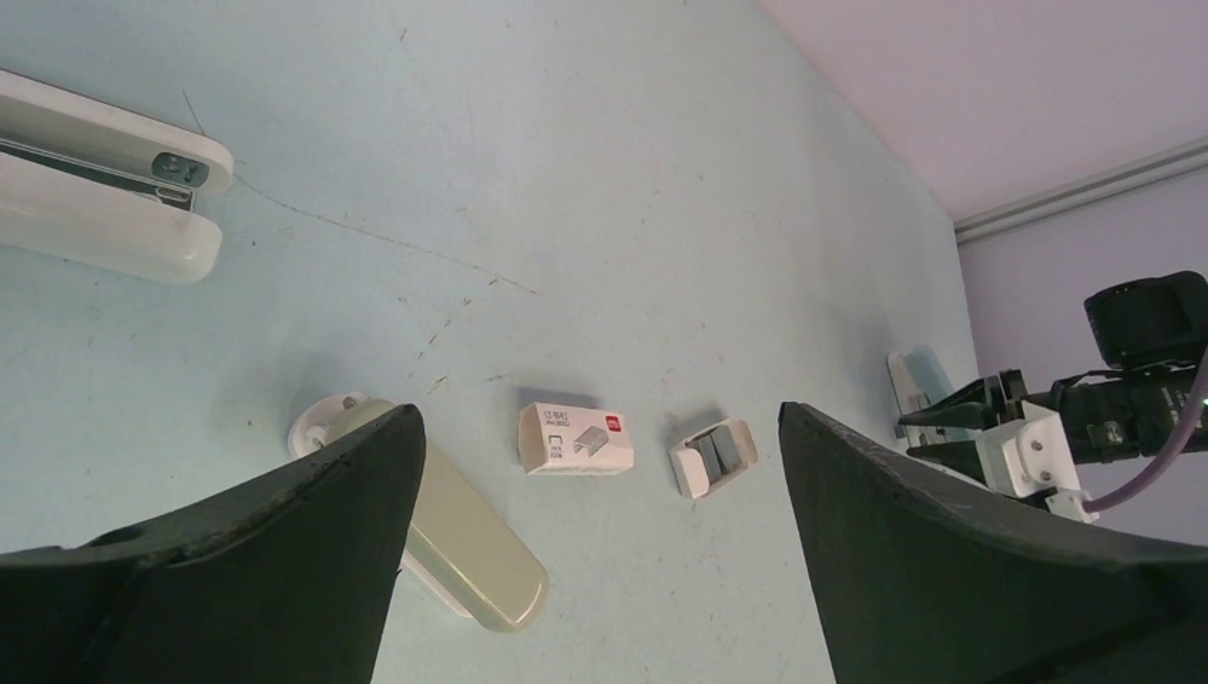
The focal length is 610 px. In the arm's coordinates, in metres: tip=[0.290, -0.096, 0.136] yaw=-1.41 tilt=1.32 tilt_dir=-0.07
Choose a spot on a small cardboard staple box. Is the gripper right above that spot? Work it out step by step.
Small cardboard staple box: at (576, 442)
Spot straight below the gripper: (378, 473)
Gap right in the picture ≈ 0.082 m
Gap up in the picture ≈ 0.019 m
Picture right, in the arm's axes = (cos(yaw), sin(yaw)) = (cos(-1.41), sin(-1.41)) = (0.160, -0.987)
Picture up, in the arm's axes = (-sin(yaw), cos(yaw)) = (0.987, 0.160)
Move = gap right × picture right + gap up × picture up = 0.082 × (0.160, -0.987) + 0.019 × (0.987, 0.160) = (0.032, -0.078) m
Goal = tip + move = (0.290, -0.096) + (0.032, -0.078) = (0.322, -0.174) m
Length of the move = √(0.032² + (-0.078)²) = 0.084 m
Lined up (within 0.02 m)? 0.084 ≥ 0.02, so no
